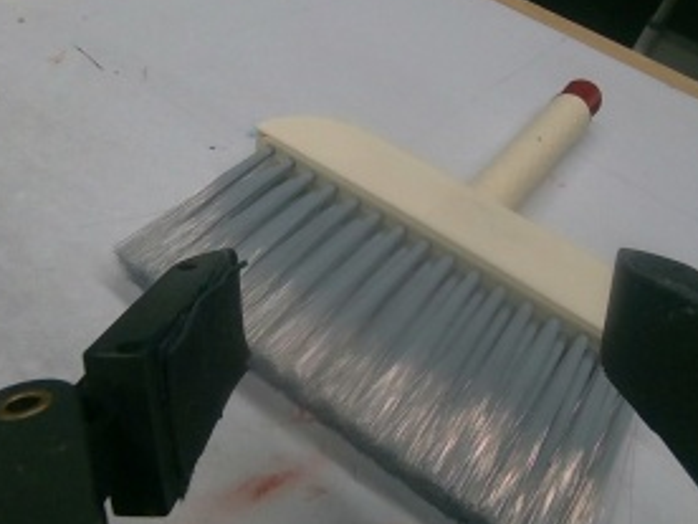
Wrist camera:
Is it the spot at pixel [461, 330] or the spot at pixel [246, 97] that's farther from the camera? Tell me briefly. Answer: The spot at pixel [246, 97] is the farther one.
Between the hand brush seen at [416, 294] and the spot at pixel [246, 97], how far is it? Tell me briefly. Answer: About 13.7 centimetres apart.
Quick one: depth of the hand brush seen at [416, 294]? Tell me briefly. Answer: Looks like 16.9 centimetres.
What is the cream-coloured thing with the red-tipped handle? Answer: It is a hand brush with grey bristles.
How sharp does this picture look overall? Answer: Slightly soft and grainy
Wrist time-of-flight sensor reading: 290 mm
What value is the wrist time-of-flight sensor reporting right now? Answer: The wrist time-of-flight sensor is reporting 290 mm.
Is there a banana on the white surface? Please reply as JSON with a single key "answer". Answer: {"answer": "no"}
